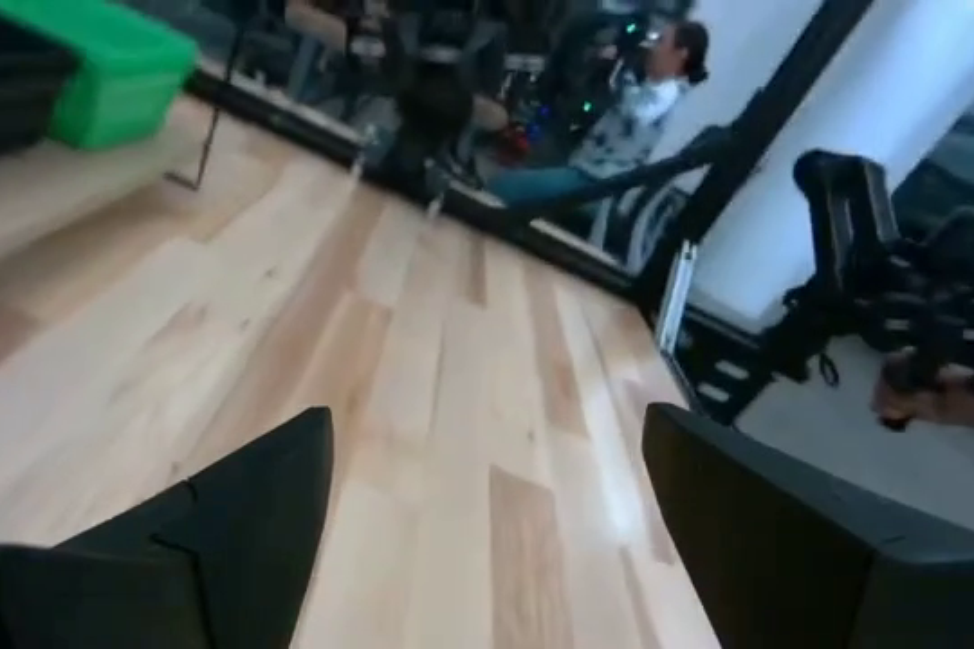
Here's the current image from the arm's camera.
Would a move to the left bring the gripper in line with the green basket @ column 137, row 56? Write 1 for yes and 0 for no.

1

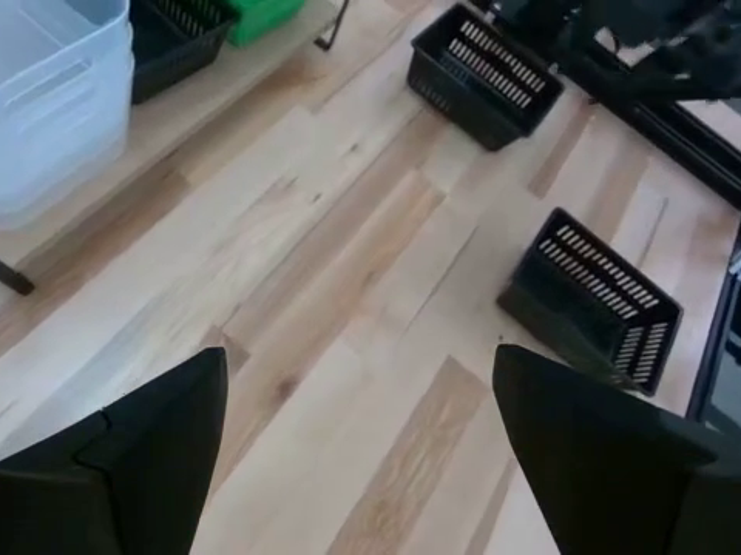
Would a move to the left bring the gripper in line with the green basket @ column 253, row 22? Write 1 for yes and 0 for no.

1

